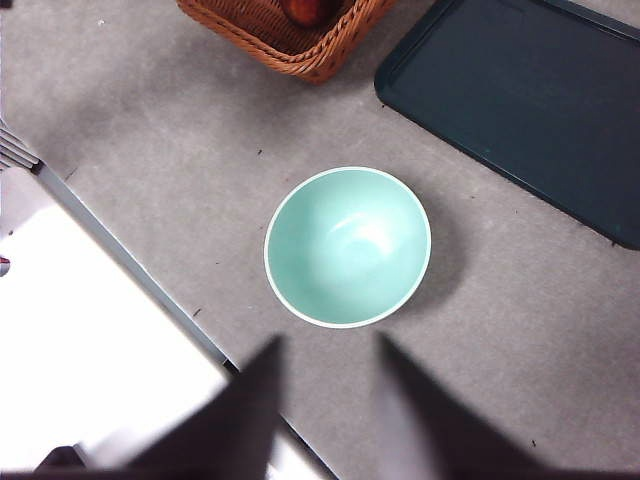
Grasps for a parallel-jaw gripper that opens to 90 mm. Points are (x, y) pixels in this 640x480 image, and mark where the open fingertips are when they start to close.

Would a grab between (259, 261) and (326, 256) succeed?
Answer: Yes

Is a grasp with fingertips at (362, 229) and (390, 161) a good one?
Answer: Yes

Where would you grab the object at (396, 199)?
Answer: [[275, 305], [325, 271]]

